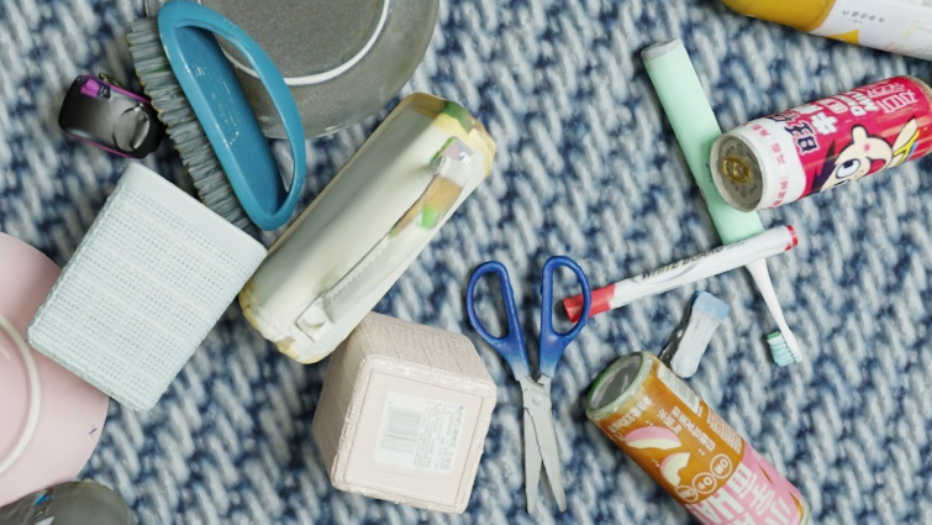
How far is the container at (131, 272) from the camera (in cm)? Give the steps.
Endpoints: (201, 202), (84, 381)
True span ≈ 12.0 cm
Apparent span = √((201 − 84)² + (381 − 202)²) = 214 px
Focal length ≈ 1130 px
Depth = focal length × true span / apparent span = 1130 × 12.0 / 214 = 63.4 cm
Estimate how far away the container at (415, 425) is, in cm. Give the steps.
Endpoints: (424, 325), (381, 499)
True span ≈ 10.5 cm
Apparent span = √((424 − 381)² + (499 − 325)²) = 179 px
Depth = focal length × true span / apparent span = 1130 × 10.5 / 179 = 66.3 cm
